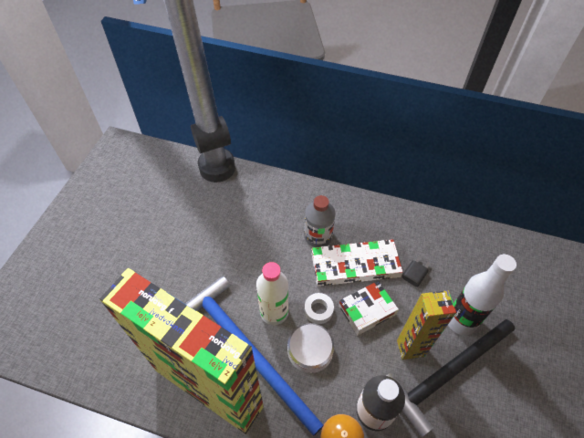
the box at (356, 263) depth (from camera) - 37.9 inches.
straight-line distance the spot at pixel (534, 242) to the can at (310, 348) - 21.7 inches.
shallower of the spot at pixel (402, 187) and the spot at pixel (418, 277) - The spot at pixel (418, 277).
